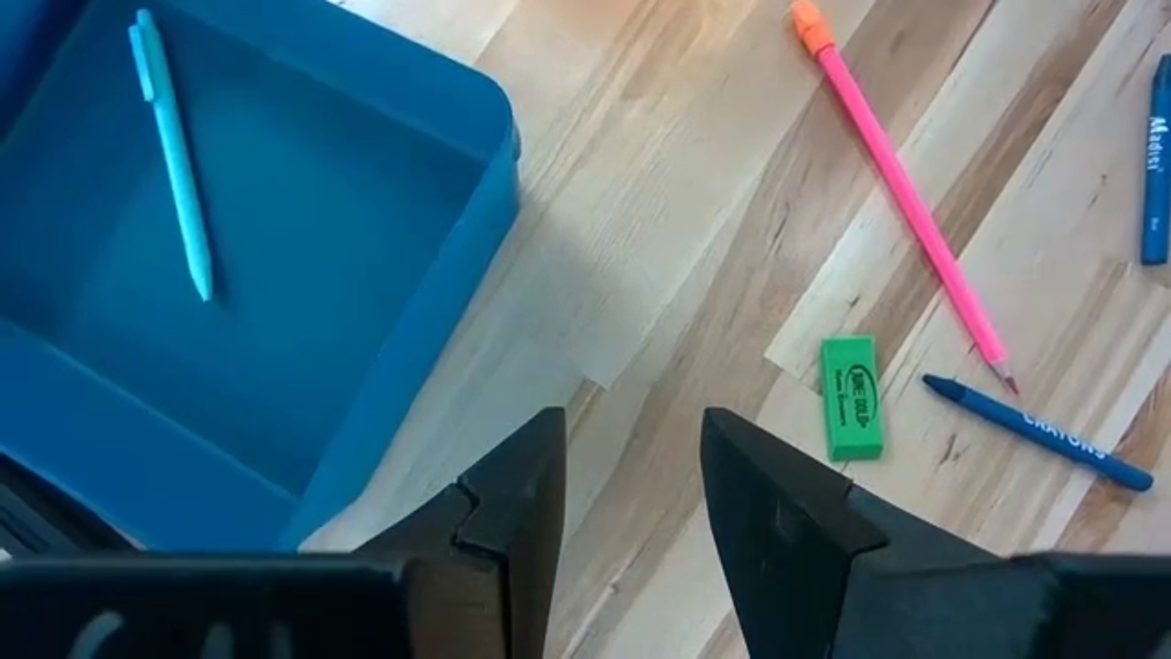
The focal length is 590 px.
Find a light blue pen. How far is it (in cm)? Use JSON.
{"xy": [149, 52], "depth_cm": 26.5}
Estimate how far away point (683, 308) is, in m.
0.246
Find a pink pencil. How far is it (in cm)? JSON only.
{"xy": [884, 154], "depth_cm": 24.3}
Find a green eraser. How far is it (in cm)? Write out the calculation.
Pixel: (848, 350)
Endpoints: (845, 338), (858, 458)
Size in the image = sqrt((858 - 845)**2 + (458 - 338)**2) = 121 px
Real size ~ 4.8 cm
Distance = focal length * real size / size in the image = 590 * 4.8 / 121 = 23.4 cm
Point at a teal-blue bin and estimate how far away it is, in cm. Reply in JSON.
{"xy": [205, 414], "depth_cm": 25.5}
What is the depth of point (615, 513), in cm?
23.8
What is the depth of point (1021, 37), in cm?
24.8
